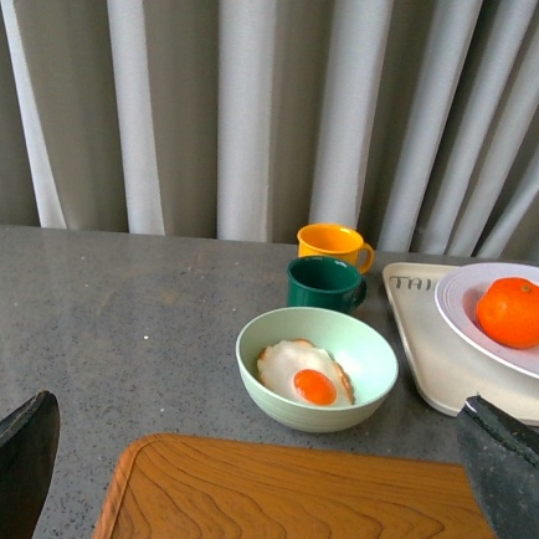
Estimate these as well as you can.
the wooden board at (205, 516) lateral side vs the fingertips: left
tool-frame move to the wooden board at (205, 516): left by 1.1 cm / down by 21.3 cm / forward by 13.5 cm
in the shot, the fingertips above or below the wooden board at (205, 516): above
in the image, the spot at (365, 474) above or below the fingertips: below
